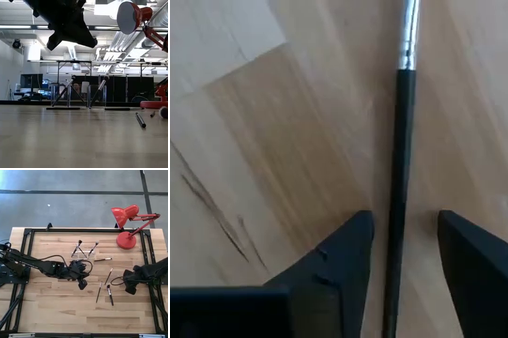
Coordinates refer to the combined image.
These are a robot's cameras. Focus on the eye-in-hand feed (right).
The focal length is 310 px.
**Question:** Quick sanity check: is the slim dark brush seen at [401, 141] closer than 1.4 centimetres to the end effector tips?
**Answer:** No.

